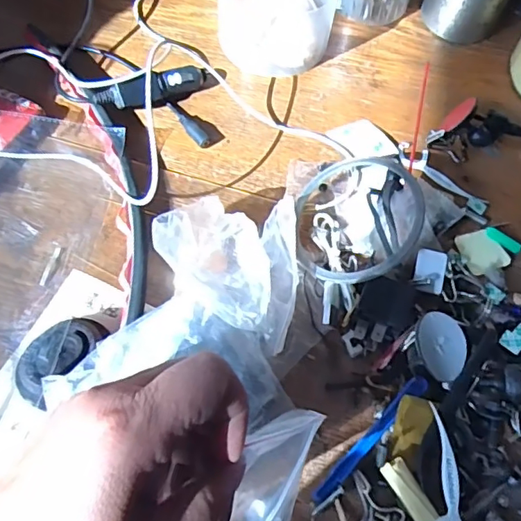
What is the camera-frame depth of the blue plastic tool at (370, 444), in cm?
27.9
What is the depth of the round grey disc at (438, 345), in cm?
29.5
